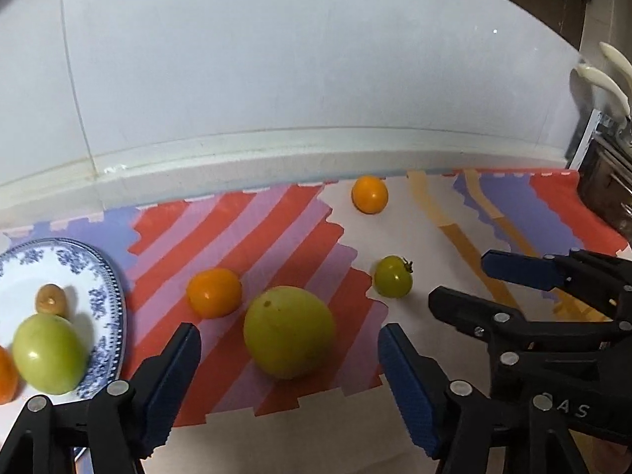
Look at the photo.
**Would the big yellow-green fruit at (288, 326) make it through a 6 cm-wide passage?**
yep

**Any idea how wide the green fruit at (393, 270) is? No need to be exact.**
~3 cm

**Of the big yellow-green fruit at (288, 326) and the green fruit at (393, 270), which lies nearer to the camera?**
the big yellow-green fruit

